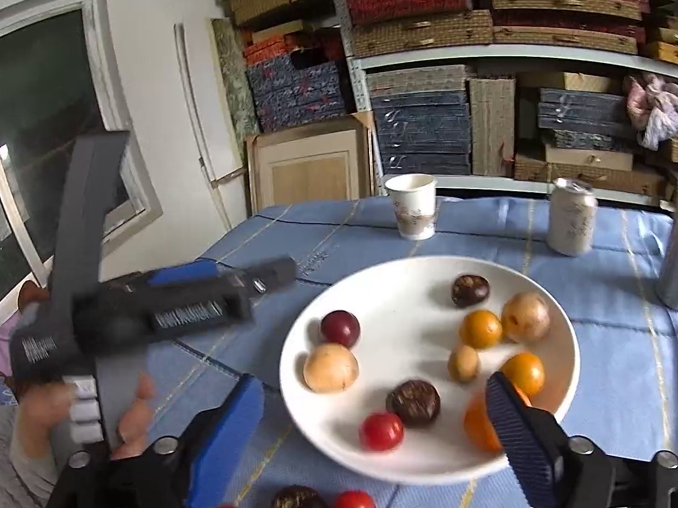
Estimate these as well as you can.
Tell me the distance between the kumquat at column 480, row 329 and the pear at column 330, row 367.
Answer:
Approximately 5.1 in
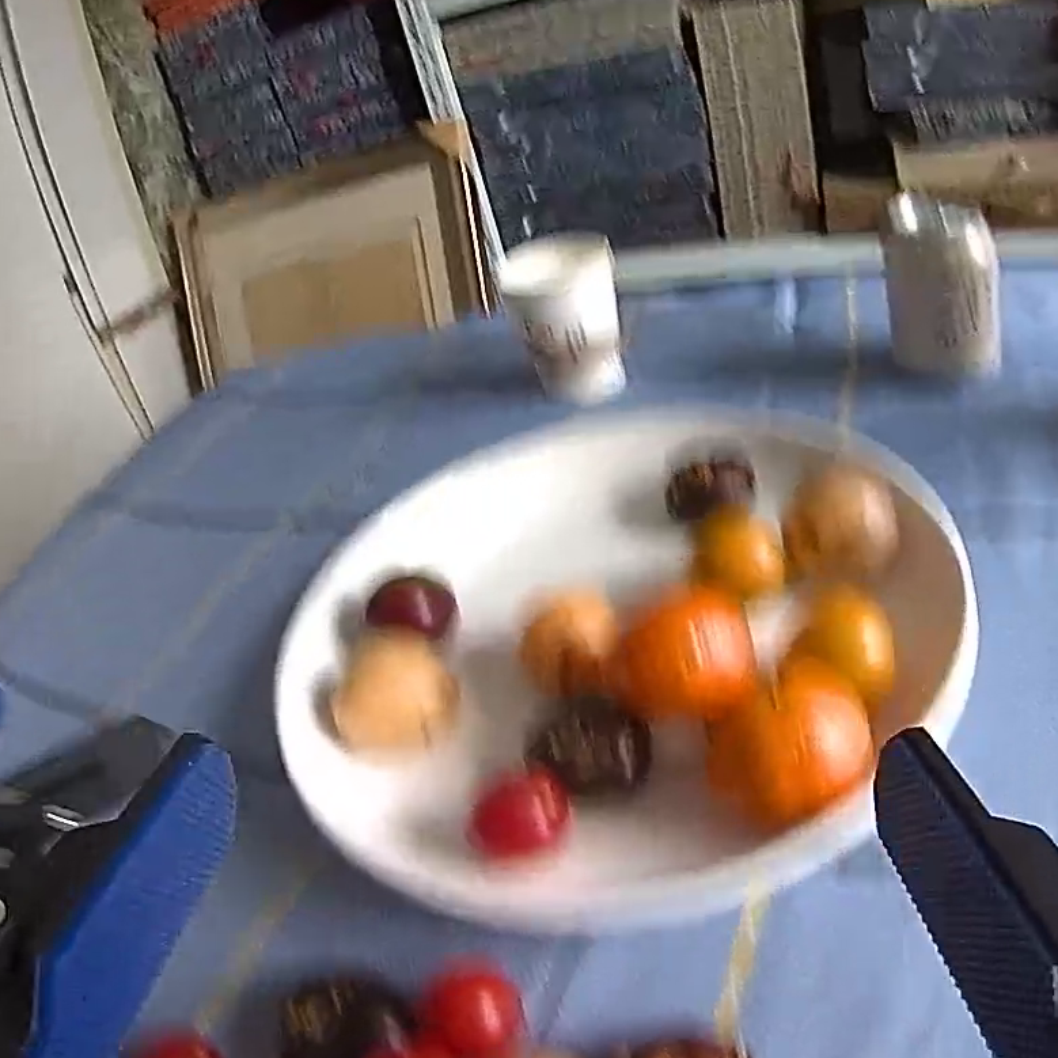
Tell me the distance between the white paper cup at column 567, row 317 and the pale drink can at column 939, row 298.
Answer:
Approximately 8.4 in
